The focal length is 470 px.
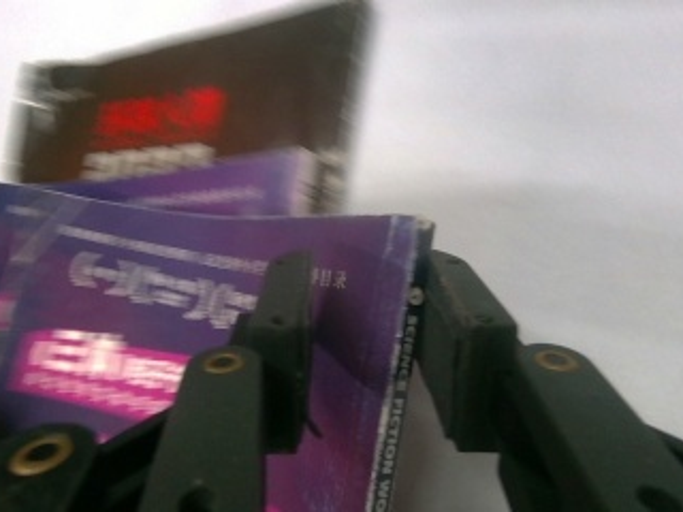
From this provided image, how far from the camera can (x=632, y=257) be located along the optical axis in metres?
0.122

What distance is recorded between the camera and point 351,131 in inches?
6.68

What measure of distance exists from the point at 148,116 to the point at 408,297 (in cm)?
18.2

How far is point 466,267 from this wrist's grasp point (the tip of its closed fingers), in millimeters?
30

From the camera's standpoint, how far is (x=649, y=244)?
12.1cm

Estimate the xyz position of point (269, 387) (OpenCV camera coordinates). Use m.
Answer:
(-0.012, 0.021, 0.074)

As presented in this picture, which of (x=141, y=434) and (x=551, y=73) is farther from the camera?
(x=551, y=73)

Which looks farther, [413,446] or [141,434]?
[413,446]

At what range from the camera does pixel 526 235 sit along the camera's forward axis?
13.5cm

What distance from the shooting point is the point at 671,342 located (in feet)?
0.374

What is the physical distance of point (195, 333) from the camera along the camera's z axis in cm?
14.5

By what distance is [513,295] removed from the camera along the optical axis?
13.2cm

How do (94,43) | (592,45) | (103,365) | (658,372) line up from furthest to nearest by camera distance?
(94,43)
(103,365)
(592,45)
(658,372)

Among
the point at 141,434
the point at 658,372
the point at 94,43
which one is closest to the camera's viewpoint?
the point at 141,434

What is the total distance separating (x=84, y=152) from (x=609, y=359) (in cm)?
24.3

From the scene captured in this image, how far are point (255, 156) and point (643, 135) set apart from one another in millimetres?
120

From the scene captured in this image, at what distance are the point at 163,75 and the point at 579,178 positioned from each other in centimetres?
18.8

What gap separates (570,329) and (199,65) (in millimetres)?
186

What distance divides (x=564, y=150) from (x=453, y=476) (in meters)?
0.097

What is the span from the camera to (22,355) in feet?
0.600

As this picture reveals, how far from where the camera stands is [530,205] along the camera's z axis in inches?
5.37

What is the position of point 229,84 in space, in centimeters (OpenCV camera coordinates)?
(-4.9, -7.4, 19.8)

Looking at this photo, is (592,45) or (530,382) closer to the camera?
(530,382)

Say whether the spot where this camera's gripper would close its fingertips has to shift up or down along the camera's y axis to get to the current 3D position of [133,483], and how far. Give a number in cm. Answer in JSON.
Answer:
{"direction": "down", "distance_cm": 2.3}

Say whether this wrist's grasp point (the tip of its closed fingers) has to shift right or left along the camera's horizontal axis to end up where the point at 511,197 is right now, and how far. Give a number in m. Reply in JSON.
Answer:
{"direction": "right", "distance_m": 0.046}

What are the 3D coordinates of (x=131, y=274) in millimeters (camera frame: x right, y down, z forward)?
(-77, 7, 166)

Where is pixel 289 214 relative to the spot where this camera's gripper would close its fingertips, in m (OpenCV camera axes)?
(-0.022, -0.021, 0.042)
